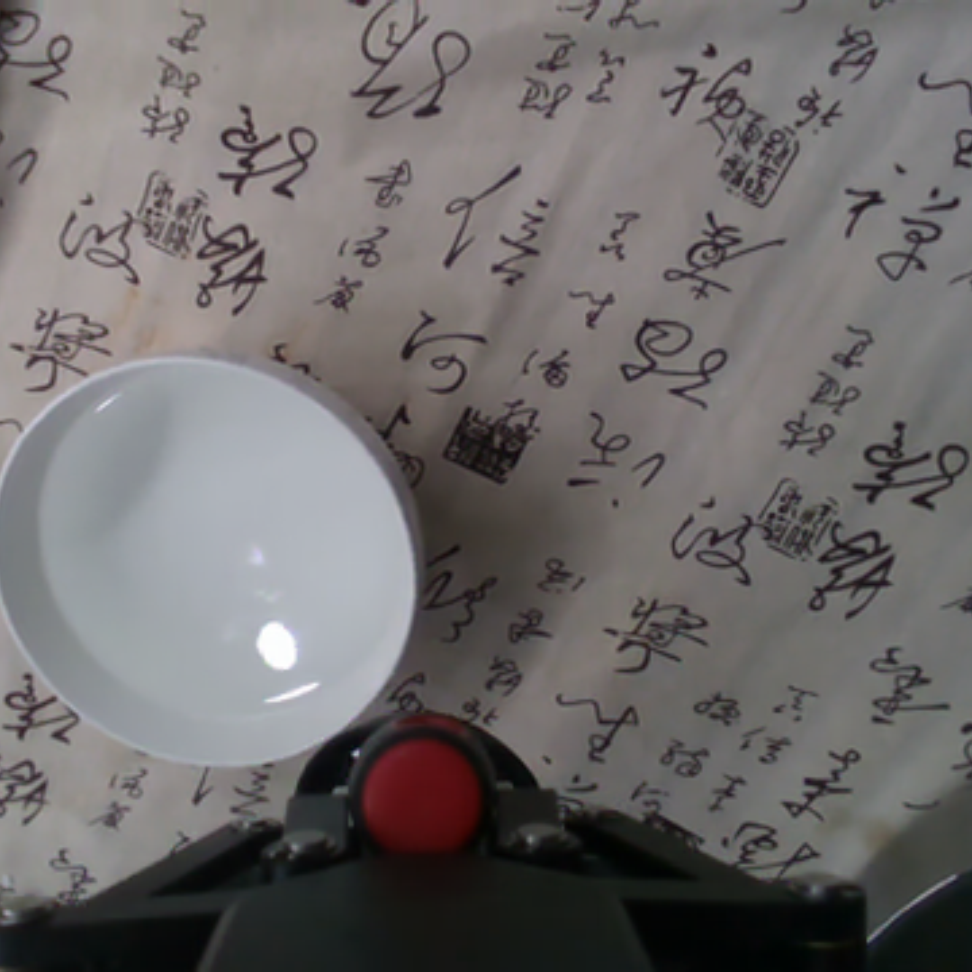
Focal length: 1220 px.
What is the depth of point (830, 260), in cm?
50.3
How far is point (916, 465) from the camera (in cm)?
52.2
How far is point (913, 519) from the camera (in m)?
0.529
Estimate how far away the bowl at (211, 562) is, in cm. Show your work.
True size ≈ 17.8 cm
Edges: (205, 357), (205, 765)
Size in pixels = 765 - 357 = 408 px
Depth = focal length × true size / size in pixels = 1220 × 17.8 / 408 = 53.2 cm
